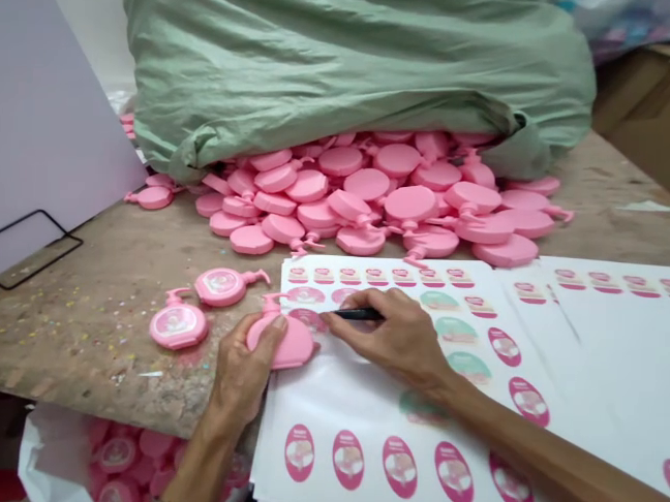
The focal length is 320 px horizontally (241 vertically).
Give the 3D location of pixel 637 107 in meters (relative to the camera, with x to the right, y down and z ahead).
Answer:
(0.529, -0.352, 0.741)

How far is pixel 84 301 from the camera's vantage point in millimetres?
385

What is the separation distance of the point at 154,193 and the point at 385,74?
0.461 m

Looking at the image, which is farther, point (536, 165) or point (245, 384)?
point (536, 165)

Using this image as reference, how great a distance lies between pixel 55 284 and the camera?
40.0cm

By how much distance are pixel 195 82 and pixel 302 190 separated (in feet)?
0.955

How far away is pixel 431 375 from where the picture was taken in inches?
12.09

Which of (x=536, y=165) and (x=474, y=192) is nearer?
(x=474, y=192)

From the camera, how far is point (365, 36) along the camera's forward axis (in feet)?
1.518

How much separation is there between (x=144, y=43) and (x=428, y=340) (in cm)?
72.6

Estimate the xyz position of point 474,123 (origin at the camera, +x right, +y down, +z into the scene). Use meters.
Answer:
(0.177, -0.228, 0.485)

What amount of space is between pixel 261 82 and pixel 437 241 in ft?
1.313

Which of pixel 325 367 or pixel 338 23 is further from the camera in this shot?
pixel 338 23

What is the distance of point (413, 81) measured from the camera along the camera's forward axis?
1.609 ft

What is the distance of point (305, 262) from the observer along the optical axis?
460mm

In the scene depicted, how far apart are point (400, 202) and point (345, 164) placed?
113mm

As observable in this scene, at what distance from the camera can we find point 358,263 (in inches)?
18.50

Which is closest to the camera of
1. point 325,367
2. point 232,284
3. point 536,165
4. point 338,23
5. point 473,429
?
point 473,429

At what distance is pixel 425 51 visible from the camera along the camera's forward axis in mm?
479

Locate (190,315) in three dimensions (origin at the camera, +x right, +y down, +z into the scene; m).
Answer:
(-0.172, 0.104, 0.362)

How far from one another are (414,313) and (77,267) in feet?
1.584

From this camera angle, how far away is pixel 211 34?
44.4cm

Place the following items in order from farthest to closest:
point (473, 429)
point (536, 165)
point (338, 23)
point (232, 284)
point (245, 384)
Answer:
point (536, 165) > point (338, 23) > point (232, 284) > point (473, 429) > point (245, 384)
